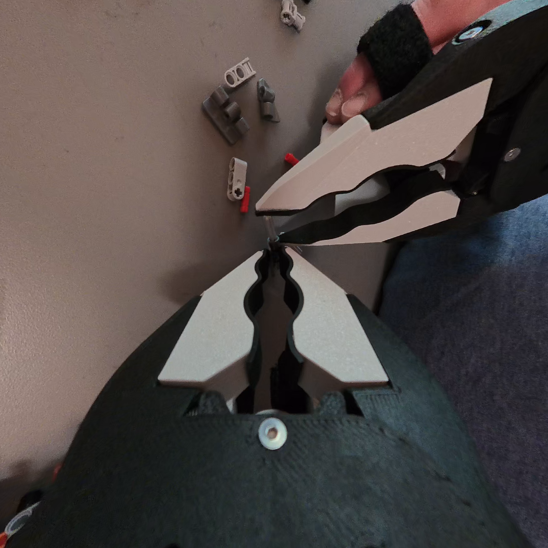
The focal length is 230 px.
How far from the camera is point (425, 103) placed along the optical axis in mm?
83

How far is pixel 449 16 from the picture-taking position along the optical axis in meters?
0.095

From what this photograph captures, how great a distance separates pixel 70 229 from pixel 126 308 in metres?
0.042

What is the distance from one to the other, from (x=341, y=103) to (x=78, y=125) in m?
0.120

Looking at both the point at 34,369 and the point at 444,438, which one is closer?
the point at 444,438

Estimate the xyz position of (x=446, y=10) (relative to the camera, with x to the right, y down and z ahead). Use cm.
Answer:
(7.1, -10.8, 9.4)

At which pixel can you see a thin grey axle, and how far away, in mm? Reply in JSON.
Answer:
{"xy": [269, 227], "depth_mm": 139}

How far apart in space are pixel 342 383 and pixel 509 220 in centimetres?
20.7

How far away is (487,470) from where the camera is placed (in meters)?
0.153

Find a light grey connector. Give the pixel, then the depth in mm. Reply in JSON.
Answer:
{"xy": [237, 177], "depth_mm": 131}

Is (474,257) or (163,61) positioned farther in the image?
(474,257)

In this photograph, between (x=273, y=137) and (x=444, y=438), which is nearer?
(x=444, y=438)

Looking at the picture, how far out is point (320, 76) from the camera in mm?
167

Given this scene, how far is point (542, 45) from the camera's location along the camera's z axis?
7.3 cm

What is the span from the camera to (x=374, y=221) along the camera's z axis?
128mm

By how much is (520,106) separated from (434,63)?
0.038 m

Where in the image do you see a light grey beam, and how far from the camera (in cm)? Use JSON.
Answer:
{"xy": [239, 73], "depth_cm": 12.7}

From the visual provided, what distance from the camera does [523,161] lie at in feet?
0.331

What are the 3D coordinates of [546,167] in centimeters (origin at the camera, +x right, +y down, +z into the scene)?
(12.4, -4.8, 10.5)

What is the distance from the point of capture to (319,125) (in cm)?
17.2

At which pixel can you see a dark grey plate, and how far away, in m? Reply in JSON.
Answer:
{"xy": [225, 117], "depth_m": 0.128}
